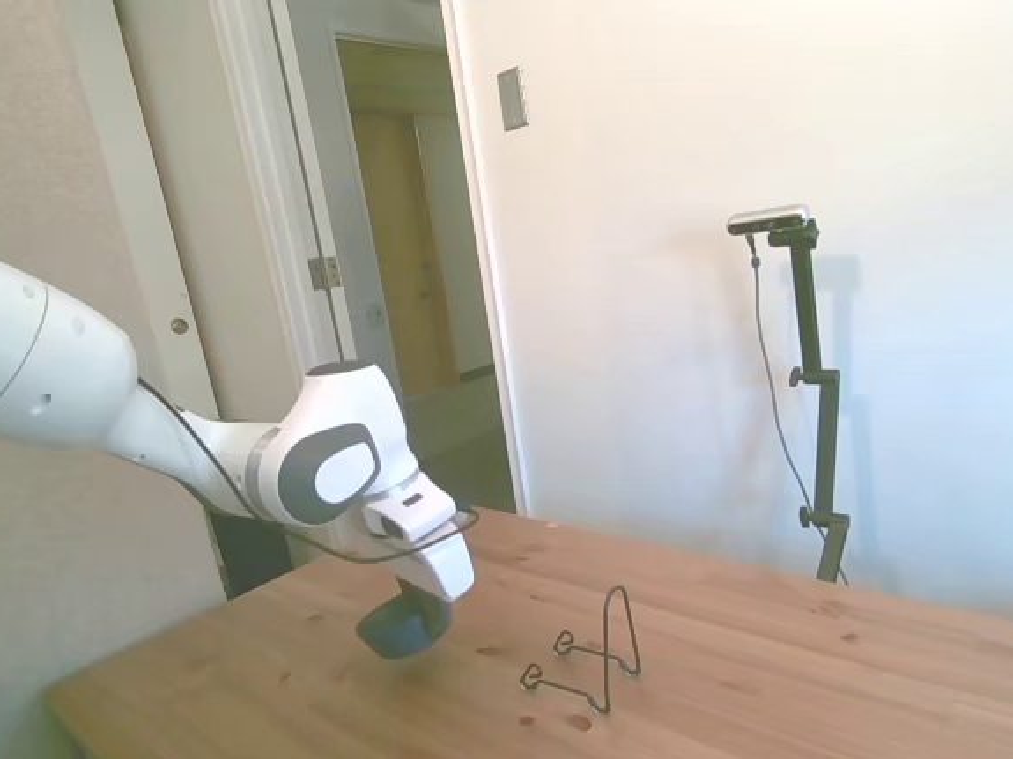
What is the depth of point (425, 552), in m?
0.69
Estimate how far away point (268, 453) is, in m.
0.62
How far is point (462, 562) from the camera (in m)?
0.71
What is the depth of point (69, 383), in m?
0.45
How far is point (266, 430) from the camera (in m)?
0.66
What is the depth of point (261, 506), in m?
0.64
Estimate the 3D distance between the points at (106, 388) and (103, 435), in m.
0.05
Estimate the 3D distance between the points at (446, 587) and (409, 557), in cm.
6.4
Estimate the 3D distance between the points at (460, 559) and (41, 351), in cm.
40.7
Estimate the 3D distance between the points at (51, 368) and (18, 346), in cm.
2.4
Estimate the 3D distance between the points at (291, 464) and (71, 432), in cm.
17.5
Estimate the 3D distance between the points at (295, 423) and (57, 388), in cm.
21.3
